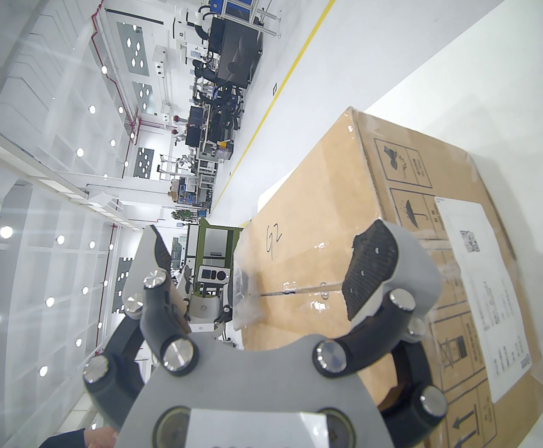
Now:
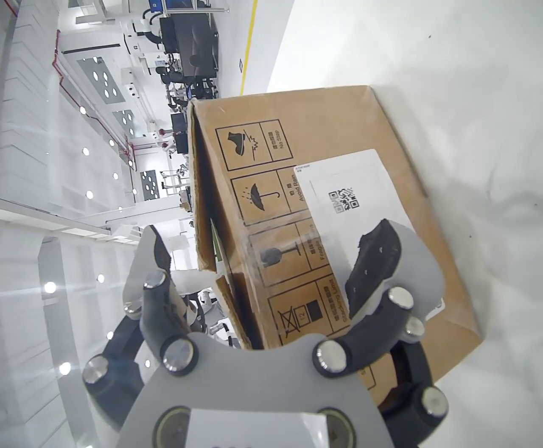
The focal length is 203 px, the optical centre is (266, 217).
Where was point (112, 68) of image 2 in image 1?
[148, 42]
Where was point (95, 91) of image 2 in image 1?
[123, 56]
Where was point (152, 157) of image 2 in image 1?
[156, 137]
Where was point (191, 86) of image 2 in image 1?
[220, 88]
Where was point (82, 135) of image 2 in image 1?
[94, 93]
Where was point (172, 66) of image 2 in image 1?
[209, 64]
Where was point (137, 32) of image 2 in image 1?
[188, 21]
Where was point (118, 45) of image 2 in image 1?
[162, 23]
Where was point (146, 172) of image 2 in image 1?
[144, 149]
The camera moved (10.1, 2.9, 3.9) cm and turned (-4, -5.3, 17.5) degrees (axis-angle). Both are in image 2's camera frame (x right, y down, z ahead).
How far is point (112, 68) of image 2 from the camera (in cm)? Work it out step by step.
In image 1: (148, 42)
Lens distortion: too large to triangulate
Depth by eye ≈ 459.4 cm
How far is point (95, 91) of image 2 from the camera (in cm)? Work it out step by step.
In image 1: (123, 56)
Lens distortion: too large to triangulate
Depth by eye ≈ 489.1 cm
